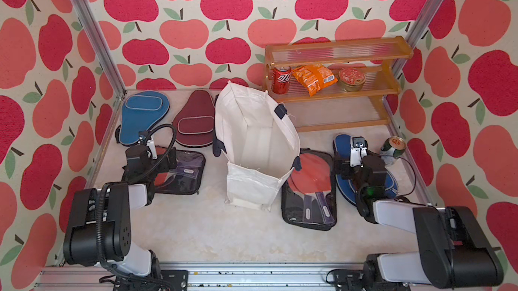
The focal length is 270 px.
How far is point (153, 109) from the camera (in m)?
1.107
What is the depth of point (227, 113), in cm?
90.9
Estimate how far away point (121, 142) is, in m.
1.019
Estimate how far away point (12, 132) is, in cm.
66.3
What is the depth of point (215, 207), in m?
0.900
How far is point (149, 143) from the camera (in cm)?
85.8
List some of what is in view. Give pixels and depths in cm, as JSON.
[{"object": "maroon paddle case", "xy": [194, 120], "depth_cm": 106.7}]
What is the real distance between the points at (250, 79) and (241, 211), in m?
0.587
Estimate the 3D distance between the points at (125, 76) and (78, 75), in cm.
27.3
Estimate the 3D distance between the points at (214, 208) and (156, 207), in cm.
19.1
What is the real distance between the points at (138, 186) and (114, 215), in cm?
19.0
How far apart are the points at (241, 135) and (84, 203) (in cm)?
62.9
